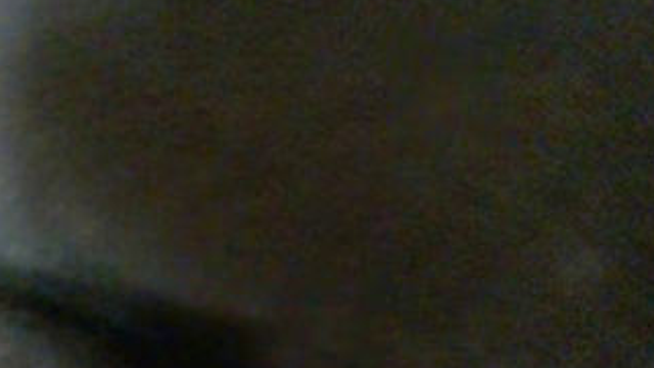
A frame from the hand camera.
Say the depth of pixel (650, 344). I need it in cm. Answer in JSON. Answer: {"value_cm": 11.5}
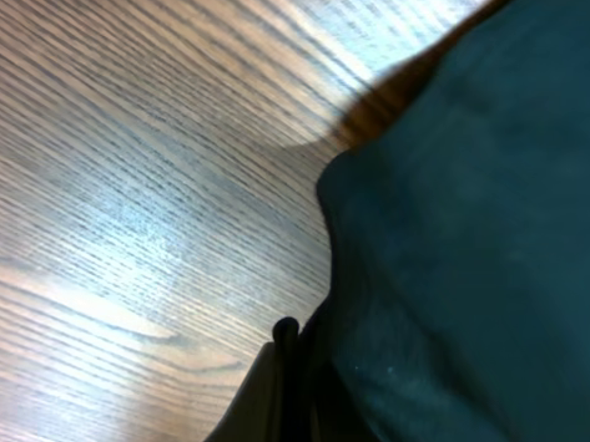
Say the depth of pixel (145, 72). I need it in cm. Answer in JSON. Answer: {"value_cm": 15.3}
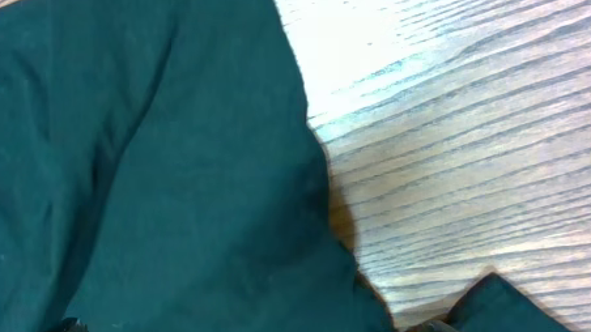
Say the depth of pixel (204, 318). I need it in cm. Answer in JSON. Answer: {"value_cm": 28.3}
